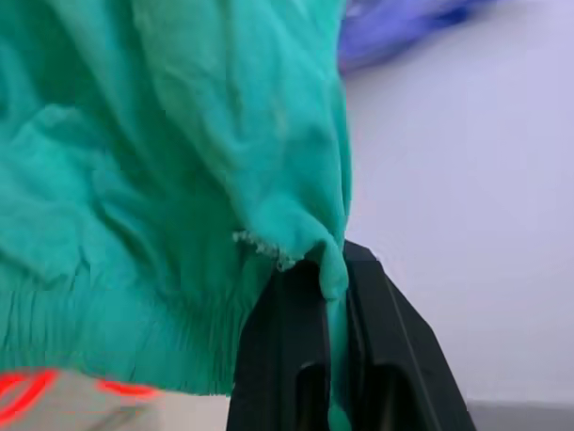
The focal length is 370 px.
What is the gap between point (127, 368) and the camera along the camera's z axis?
0.10 metres

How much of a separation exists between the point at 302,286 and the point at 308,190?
0.060ft

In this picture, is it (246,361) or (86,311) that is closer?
(246,361)

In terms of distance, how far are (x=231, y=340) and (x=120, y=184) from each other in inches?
1.98

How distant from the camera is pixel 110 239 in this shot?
3.96 inches

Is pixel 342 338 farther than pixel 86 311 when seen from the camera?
No

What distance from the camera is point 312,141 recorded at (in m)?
0.07

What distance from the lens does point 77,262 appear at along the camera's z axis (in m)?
0.10

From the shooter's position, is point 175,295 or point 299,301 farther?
point 175,295

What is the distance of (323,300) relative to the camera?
6.9 centimetres

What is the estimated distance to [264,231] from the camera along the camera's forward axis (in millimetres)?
70

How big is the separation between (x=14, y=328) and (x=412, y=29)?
1.444ft

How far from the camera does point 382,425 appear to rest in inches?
2.52

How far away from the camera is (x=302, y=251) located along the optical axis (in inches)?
2.78

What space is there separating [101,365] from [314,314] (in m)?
0.06

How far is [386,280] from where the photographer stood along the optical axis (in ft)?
0.24

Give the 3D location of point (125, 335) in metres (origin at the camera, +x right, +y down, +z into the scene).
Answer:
(-0.043, 0.032, 0.096)

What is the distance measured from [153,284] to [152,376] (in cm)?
2.4

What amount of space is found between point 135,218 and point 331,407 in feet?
0.22

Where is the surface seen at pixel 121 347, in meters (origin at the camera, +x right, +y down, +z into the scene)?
(-0.043, 0.035, 0.095)

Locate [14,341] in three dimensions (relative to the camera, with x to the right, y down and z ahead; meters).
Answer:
(-0.066, 0.030, 0.087)
